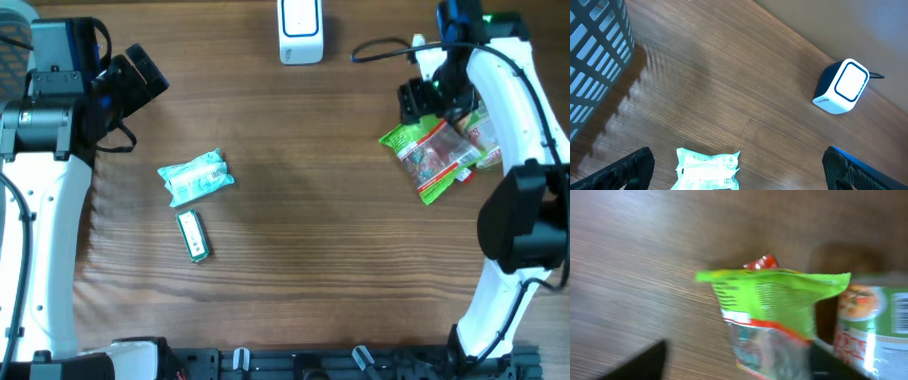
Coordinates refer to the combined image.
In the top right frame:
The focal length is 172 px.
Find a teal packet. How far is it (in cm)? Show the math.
Pixel: (707, 170)
Opposite edges: (676, 168), (737, 171)
Size in the image = sqrt((737 - 676)**2 + (171 - 168)**2) = 61 px
True size ~ 11.4 cm
Distance from the camera = focal length * true size / size in the image = 172 * 11.4 / 61 = 32.1 cm
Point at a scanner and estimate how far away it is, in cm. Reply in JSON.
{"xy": [841, 87], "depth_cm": 40.6}
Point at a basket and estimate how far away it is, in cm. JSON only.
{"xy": [596, 63], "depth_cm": 21.1}
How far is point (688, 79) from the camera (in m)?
0.365
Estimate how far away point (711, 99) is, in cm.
37.3
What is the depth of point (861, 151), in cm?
48.2
